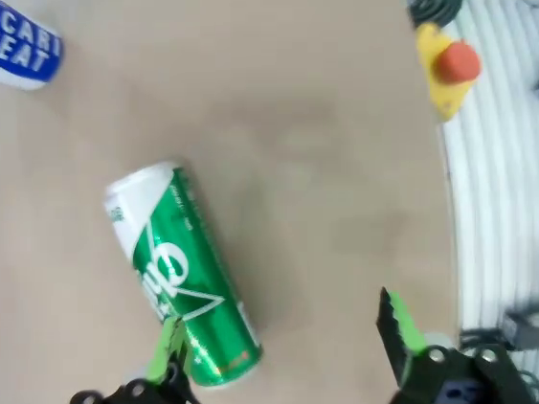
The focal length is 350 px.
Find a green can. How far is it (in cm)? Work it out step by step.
Position in the image: (184, 275)
Endpoints: (146, 293), (220, 261)
Size in the image = √((220 - 146)² + (293 - 261)²) = 81 px
Actual size ≈ 4.6 cm
Distance = focal length · actual size / size in the image = 350 · 4.6 / 81 = 19.9 cm
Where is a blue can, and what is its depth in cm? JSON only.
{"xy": [8, 50], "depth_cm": 15.5}
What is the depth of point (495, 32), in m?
0.315
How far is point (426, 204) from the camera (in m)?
0.222
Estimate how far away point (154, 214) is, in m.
0.177
